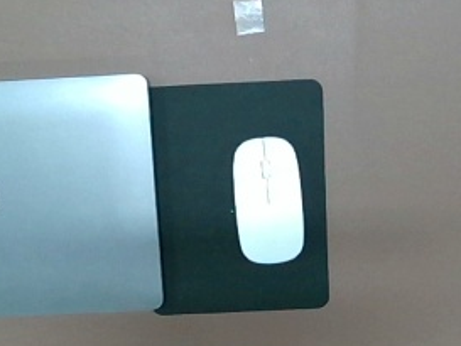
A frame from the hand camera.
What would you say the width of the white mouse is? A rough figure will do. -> 60 mm
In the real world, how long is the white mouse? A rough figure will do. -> Looks like 114 mm.
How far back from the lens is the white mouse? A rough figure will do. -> Roughly 580 mm from the viewpoint.
